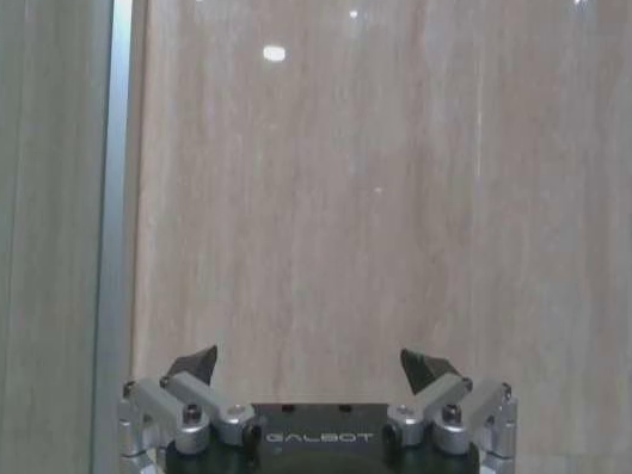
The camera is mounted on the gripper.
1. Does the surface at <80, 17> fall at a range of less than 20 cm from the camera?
No.
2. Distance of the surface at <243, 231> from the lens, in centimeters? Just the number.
49.7
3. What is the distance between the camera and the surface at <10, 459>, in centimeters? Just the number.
37.1
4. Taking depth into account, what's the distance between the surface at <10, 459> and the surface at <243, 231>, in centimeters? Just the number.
30.5
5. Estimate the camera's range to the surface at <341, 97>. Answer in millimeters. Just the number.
521
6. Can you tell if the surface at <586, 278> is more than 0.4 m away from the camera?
Yes.
